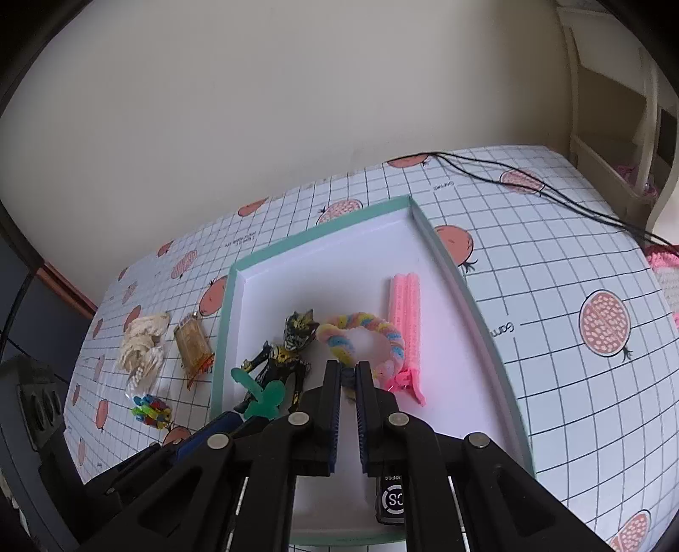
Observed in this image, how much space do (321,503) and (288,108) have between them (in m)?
0.532

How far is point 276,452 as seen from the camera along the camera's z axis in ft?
0.211

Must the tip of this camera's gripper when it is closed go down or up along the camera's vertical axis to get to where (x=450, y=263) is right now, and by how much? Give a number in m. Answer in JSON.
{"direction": "up", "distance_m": 0.067}

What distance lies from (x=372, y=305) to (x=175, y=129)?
1.744ft

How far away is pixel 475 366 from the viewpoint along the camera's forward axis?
17.5 cm

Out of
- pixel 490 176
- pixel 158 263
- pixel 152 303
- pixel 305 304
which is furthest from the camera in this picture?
pixel 158 263

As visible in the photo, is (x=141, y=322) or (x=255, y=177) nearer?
(x=141, y=322)

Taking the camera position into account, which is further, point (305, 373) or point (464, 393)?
point (305, 373)

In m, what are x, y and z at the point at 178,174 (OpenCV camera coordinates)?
(-0.375, -0.283, 0.454)

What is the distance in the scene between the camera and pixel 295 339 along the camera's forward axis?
20.8cm

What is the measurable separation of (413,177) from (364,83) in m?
0.190

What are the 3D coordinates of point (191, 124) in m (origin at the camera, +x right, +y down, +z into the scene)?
(-0.303, -0.347, 0.364)

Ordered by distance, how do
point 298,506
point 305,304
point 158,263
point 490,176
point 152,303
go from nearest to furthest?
point 298,506 → point 305,304 → point 490,176 → point 152,303 → point 158,263

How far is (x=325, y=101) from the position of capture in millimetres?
347

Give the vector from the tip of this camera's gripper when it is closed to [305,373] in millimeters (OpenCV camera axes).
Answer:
(-34, 26, 85)

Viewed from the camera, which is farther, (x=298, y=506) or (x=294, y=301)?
(x=294, y=301)

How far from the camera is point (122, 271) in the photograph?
64.4 centimetres

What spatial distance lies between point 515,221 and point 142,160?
2.407ft

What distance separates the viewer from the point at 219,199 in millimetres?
505

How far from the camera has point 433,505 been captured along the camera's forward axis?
4.4cm

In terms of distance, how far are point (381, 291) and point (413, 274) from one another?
4.0 centimetres

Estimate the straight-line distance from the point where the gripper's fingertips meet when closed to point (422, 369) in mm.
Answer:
85

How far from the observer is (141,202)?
0.505 metres

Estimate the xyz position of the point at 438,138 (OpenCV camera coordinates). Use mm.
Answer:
(166, -288, 379)

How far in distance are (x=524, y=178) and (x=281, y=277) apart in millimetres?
351

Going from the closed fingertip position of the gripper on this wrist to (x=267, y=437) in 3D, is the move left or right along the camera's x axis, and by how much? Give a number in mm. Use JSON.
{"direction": "left", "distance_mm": 25}

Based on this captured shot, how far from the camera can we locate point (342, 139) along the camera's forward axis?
0.404 m
